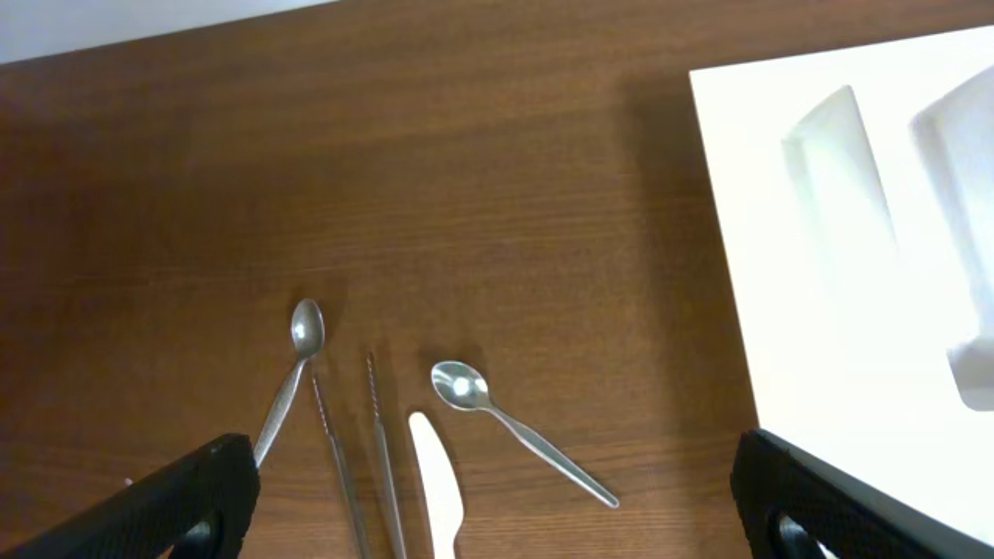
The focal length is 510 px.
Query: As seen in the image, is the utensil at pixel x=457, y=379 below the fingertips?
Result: No.
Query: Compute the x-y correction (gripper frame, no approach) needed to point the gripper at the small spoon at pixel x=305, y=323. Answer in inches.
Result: Shift 5.4 in left and 4.3 in down.
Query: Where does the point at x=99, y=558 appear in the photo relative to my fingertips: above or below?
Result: In the photo, the point at x=99, y=558 is below the fingertips.
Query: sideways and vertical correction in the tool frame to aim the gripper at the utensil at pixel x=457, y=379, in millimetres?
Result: It's 28 mm left and 131 mm down in the gripper's frame.
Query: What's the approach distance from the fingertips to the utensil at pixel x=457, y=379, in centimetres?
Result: 19.8 cm from the fingertips.
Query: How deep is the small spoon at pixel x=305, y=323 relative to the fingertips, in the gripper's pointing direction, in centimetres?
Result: About 23.3 cm along the axis.
